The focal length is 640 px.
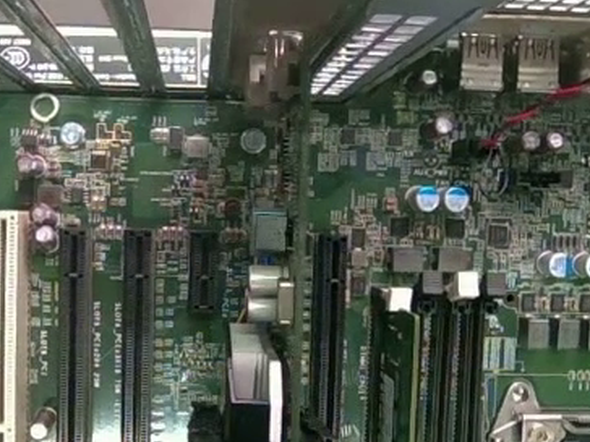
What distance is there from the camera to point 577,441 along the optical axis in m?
0.226

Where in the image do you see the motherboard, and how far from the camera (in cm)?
(159, 178), 20.4 cm

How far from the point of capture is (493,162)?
219 mm

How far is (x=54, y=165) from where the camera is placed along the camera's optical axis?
0.650 feet

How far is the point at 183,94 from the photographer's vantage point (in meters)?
0.199

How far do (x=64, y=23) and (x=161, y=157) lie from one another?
0.078 metres

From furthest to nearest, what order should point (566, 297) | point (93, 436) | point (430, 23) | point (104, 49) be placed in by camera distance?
point (566, 297), point (93, 436), point (104, 49), point (430, 23)

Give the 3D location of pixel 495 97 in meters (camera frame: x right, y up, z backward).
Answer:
(0.065, 0.040, -0.217)

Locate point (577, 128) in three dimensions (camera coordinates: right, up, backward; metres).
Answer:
(0.094, 0.031, -0.224)

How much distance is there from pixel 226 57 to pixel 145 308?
0.088m

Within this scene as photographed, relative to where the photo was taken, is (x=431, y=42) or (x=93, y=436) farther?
(x=93, y=436)

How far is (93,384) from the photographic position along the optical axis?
0.660 ft

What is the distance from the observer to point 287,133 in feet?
0.671

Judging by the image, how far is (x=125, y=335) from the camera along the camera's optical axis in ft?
0.664

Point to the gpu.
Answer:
(252,397)

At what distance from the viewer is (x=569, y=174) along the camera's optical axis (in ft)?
0.729

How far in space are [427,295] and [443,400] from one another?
0.041m

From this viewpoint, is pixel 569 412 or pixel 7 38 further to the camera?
pixel 569 412

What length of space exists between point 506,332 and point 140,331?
12.2 cm
